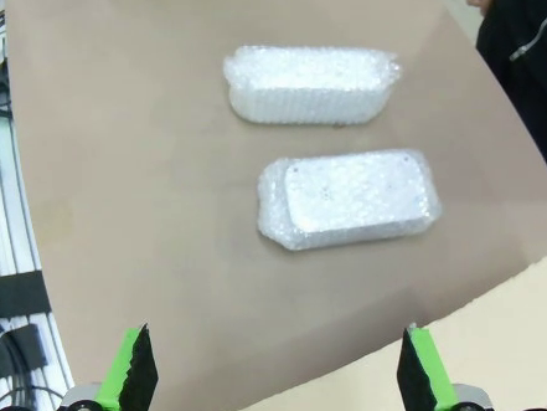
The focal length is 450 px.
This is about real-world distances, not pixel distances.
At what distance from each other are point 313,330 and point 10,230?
46.2 cm

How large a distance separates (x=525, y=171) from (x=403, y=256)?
20.5 centimetres

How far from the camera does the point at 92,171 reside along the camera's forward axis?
461 millimetres

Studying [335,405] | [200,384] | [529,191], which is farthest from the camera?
[529,191]

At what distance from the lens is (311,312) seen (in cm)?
42.8

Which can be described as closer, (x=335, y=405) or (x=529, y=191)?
(x=335, y=405)

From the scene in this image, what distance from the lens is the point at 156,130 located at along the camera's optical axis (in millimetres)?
482

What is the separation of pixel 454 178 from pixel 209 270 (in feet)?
0.953

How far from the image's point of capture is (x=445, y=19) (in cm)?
56.7

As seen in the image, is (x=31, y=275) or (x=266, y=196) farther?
(x=31, y=275)

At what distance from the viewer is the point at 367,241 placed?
1.490 ft

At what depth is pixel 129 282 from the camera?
425 mm

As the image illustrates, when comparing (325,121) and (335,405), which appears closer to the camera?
(335,405)

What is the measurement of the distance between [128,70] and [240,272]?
0.279 metres

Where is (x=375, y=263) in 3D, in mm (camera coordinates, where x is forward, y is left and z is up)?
(447, -104, -59)

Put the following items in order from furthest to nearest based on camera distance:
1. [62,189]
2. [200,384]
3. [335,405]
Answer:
1. [62,189]
2. [200,384]
3. [335,405]

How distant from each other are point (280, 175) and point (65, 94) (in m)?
0.289

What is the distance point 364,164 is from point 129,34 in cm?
33.9

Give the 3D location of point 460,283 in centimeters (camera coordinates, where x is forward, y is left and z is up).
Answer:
(44.6, -20.0, -8.2)

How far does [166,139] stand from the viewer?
1.571ft

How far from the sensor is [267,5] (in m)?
0.551

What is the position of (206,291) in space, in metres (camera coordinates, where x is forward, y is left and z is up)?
(0.428, 0.065, -0.083)

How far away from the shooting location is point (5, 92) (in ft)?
2.102
